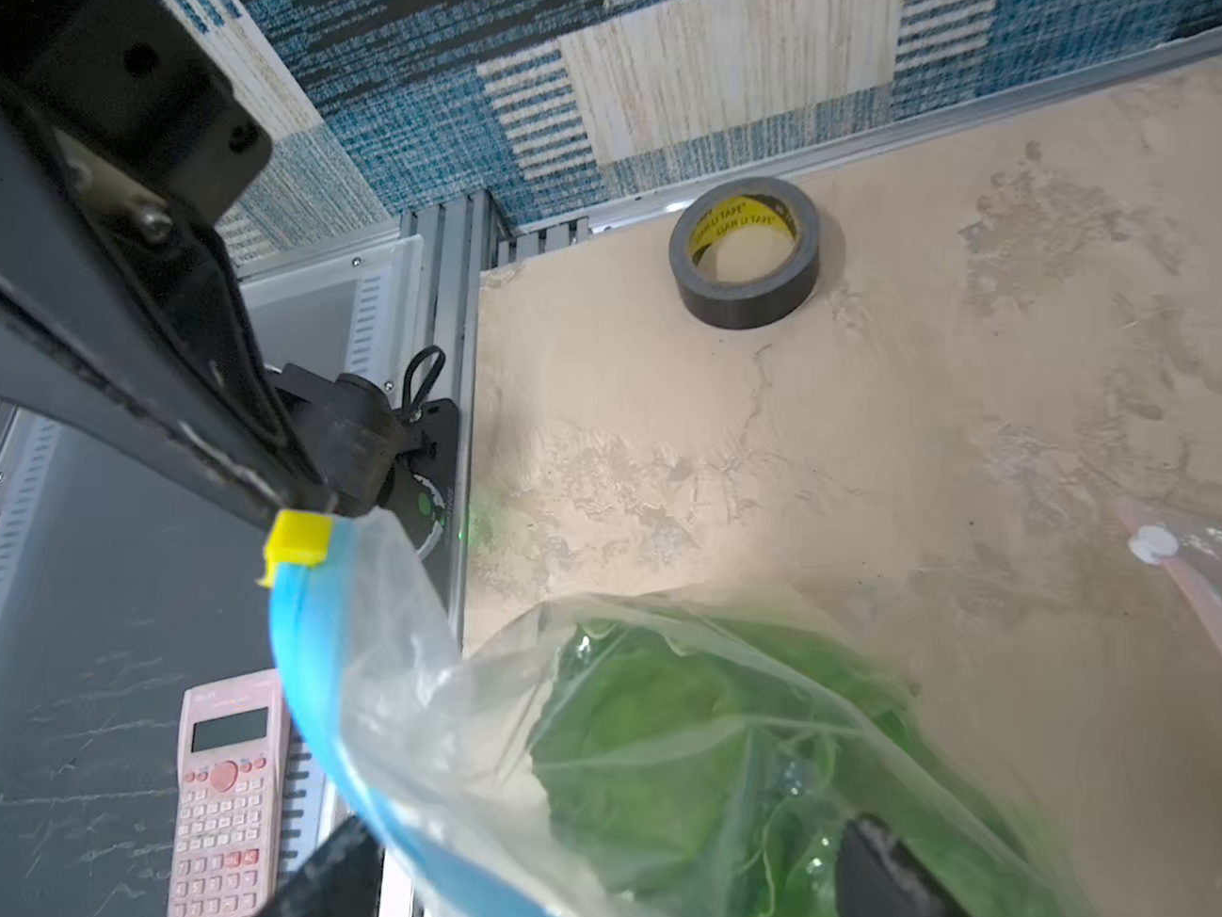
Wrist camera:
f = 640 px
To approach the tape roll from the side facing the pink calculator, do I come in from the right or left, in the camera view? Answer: Left.
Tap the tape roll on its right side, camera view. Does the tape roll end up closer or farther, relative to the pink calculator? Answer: Closer.
